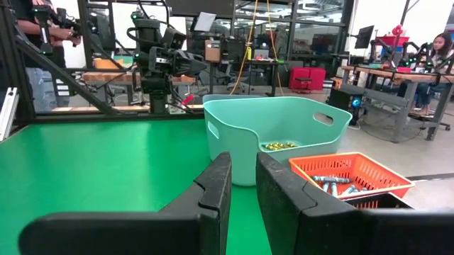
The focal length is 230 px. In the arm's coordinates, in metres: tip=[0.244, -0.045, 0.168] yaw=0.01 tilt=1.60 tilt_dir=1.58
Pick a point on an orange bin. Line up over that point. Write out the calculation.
Orange bin: pixel (352, 166)
Where the gripper would land: below the picture
Offset right in the picture ~ 0.233 m
Offset up in the picture ~ 0.283 m
Picture right, in the arm's axes = (cos(yaw), sin(yaw)) = (cos(0.01), sin(0.01)) = (1.000, 0.010)
Picture up, in the arm's axes = (-sin(yaw), cos(yaw)) = (-0.010, 1.000)
Move = offset right * picture right + offset up * picture up = 0.233 * (1.000, 0.010) + 0.283 * (-0.010, 1.000) = (0.230, 0.285) m
New position = tip + move = (0.244, -0.045) + (0.230, 0.285) = (0.474, 0.240) m
Distance to move = sqrt(0.230**2 + 0.285**2) = 0.366 m
Lined up before the move (within 0.02 m)? 0.366 >= 0.02, so no
